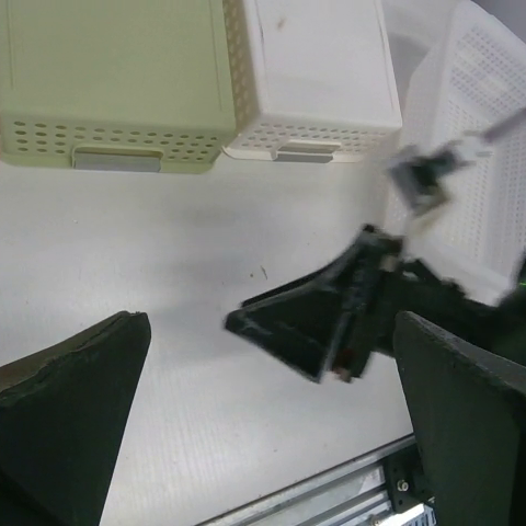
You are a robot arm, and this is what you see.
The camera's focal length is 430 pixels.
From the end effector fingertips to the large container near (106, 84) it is twenty-nine centimetres.
